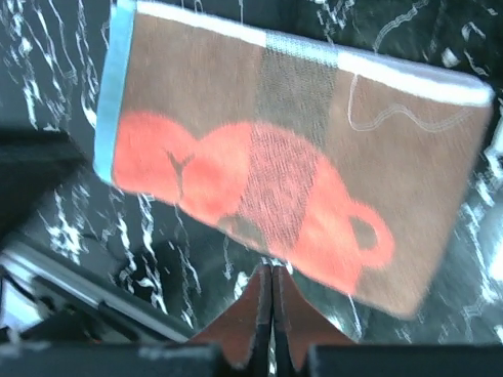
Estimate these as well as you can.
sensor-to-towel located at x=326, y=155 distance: 22.0 cm
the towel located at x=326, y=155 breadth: 13.3 cm
